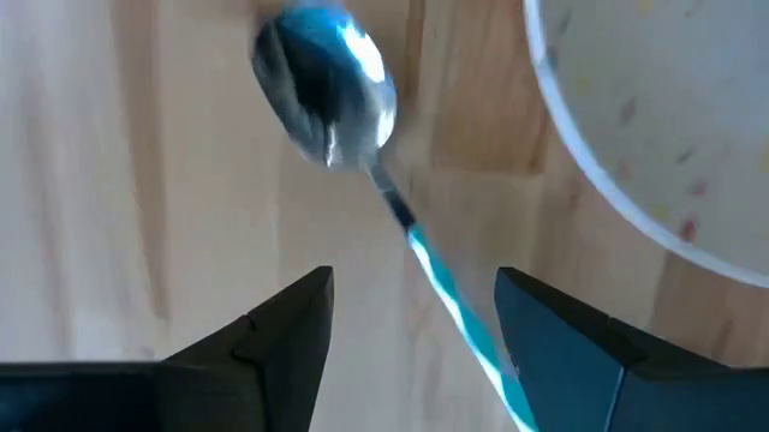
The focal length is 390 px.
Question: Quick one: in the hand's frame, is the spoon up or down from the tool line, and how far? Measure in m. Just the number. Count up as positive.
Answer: +0.055

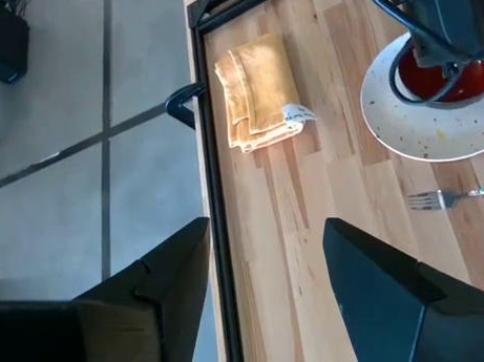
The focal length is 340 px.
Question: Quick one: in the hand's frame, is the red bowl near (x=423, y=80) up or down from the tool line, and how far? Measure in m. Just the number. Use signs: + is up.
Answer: +0.024

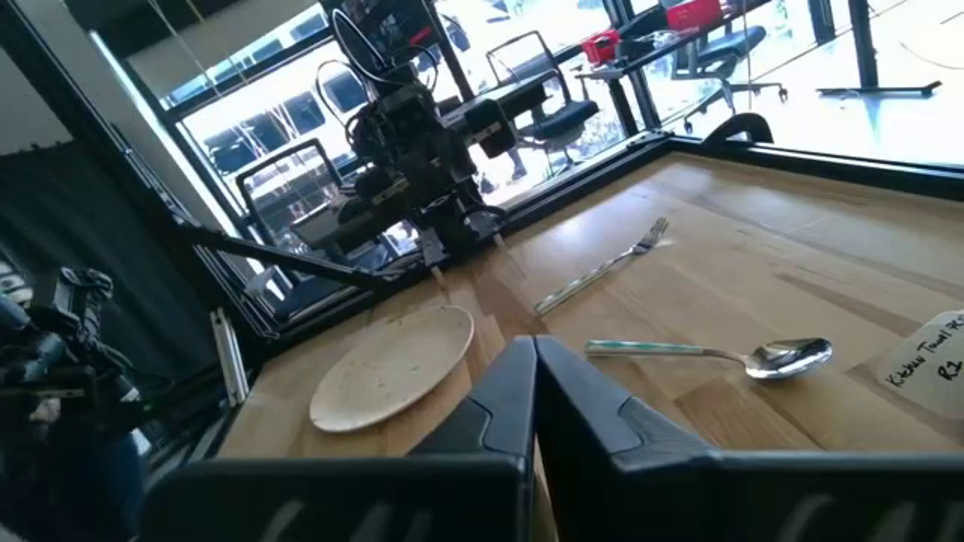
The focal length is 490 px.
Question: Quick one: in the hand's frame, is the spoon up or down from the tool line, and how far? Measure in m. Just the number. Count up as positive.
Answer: -0.106

